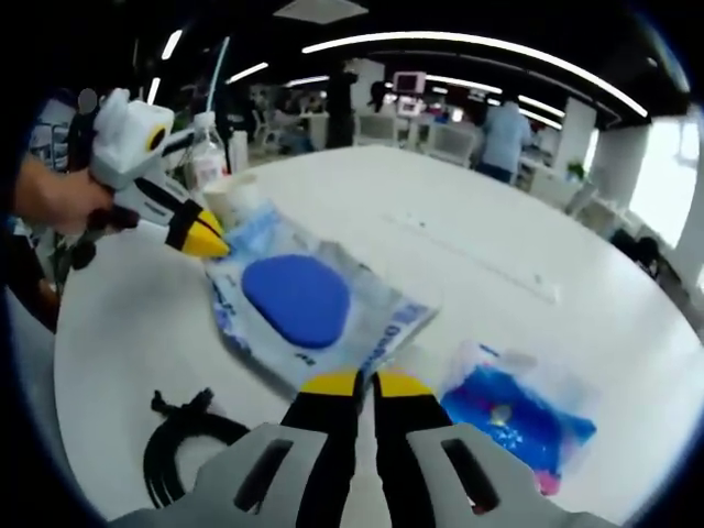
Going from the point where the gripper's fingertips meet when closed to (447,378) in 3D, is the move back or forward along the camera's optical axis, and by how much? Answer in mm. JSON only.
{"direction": "forward", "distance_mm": 31}

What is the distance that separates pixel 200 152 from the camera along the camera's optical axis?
240 mm

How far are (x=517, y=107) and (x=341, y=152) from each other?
2.156m

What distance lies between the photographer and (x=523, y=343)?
18.2cm

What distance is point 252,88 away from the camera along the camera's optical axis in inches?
145.98

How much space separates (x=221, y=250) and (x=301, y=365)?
0.134 m

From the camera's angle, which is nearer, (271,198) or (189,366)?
(189,366)

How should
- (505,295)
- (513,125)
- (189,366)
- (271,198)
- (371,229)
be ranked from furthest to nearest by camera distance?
(513,125), (271,198), (371,229), (505,295), (189,366)

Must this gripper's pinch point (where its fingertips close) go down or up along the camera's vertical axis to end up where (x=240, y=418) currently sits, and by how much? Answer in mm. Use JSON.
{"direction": "down", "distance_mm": 49}

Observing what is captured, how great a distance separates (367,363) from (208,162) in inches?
12.66

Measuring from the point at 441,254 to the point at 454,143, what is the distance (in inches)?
92.44

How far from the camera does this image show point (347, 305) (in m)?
0.181

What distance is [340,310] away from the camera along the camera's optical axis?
175 millimetres

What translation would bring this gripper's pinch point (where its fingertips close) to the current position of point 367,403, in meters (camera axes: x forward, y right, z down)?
(0.016, -0.007, 0.040)

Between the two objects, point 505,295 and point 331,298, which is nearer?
point 331,298

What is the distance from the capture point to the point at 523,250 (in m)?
0.323

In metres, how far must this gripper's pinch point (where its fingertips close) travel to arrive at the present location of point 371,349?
0.017

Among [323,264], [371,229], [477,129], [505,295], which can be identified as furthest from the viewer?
[477,129]

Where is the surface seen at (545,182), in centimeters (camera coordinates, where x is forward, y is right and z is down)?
(195.6, 214.1, -99.7)

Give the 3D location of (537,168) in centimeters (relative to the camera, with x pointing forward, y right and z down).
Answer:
(197.1, 206.0, -115.6)

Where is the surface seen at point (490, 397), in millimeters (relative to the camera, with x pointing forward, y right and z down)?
(116, 83, 84)

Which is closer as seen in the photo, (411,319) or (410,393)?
(410,393)

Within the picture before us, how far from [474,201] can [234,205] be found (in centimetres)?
47.3

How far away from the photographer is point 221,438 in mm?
100

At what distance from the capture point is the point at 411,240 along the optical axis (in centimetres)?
31.0

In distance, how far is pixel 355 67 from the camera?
382.3cm

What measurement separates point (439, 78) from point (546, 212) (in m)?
5.136
